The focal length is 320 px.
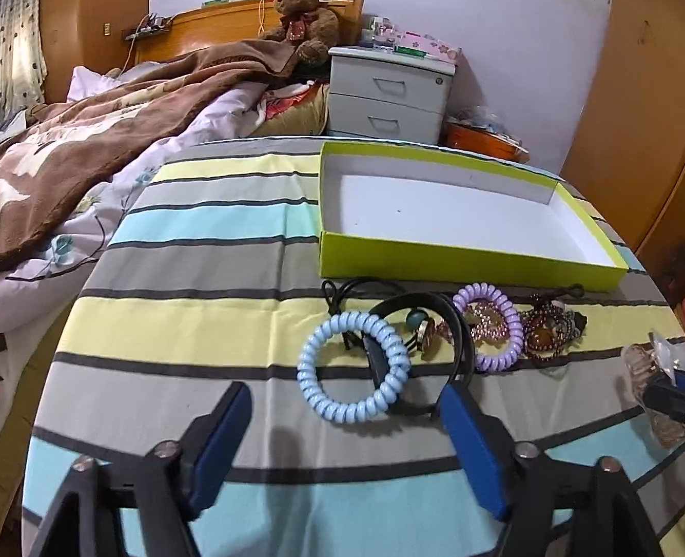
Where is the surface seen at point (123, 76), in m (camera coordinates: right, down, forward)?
(-1.151, -1.099, 1.109)

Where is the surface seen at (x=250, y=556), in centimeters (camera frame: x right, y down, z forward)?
(-3.8, 11.1, 8.6)

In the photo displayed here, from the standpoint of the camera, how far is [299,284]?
0.631 feet

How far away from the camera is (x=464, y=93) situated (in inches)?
45.54

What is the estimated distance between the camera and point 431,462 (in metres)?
0.123

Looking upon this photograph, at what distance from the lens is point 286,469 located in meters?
0.116

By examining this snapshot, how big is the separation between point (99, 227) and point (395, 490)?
0.473 metres

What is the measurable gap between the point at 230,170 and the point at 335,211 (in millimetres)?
134

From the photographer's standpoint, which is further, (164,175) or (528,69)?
(528,69)

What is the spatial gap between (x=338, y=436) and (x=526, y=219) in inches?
10.99

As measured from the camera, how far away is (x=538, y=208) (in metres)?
0.310

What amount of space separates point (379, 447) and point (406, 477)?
19 mm

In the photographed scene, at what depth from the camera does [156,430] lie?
11.9cm

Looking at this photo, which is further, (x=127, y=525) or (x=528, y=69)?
(x=528, y=69)

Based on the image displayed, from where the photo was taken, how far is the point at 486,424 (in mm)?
80

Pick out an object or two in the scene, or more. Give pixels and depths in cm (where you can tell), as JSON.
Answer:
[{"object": "teddy bear", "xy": [307, 16]}, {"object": "grey nightstand", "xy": [391, 98], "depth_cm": 89.5}, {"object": "round table", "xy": [196, 308], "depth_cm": 17.3}, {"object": "brown blanket", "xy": [68, 154]}, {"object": "black bracelet", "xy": [449, 315]}, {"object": "light blue coil hair tie", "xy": [353, 372]}]

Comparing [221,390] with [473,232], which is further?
[473,232]

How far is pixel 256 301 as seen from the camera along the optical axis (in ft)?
0.593
